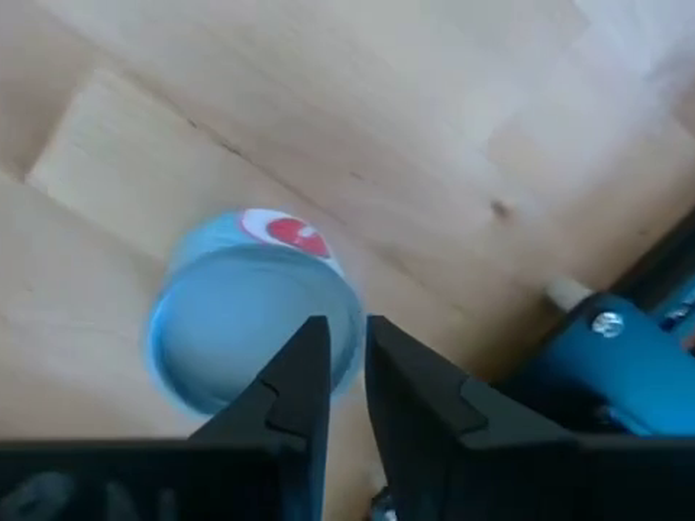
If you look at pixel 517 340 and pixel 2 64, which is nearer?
pixel 2 64

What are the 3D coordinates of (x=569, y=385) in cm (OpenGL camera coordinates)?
(7.8, -4.4, -17.4)

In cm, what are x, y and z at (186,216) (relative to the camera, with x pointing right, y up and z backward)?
(-5.3, 1.4, -14.9)

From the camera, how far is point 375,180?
15.6cm

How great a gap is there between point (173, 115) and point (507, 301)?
0.445ft

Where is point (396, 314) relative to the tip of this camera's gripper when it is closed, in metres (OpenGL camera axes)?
(0.018, -0.002, -0.068)

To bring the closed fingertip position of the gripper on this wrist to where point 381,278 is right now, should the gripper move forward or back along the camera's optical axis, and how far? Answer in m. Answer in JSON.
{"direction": "forward", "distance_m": 0.061}

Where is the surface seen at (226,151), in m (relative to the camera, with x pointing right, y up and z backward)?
(-0.038, 0.034, -0.144)

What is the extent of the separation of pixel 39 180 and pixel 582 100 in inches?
6.84

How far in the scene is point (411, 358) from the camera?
83 millimetres

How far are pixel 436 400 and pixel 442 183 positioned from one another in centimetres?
10.4

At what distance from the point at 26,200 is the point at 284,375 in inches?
4.62

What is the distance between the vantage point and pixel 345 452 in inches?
7.90

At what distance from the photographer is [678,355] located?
0.177 m

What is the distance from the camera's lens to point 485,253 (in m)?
0.174

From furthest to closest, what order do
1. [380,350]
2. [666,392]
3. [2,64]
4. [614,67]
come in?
[666,392]
[614,67]
[2,64]
[380,350]

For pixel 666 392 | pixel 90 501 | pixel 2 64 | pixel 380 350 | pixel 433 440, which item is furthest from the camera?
pixel 666 392

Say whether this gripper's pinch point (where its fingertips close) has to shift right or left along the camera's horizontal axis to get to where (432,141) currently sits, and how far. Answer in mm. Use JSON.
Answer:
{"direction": "right", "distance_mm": 27}

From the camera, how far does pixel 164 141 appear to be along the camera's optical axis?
0.139 metres

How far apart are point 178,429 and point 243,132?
11.8 centimetres

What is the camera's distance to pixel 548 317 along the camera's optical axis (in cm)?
19.0

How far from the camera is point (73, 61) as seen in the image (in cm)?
12.6

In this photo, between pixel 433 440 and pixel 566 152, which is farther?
pixel 566 152

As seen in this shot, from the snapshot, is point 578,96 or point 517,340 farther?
point 517,340

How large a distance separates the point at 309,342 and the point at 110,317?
10.3 cm

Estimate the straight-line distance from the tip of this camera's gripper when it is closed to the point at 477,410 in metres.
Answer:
0.047

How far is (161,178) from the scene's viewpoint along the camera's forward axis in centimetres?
14.3
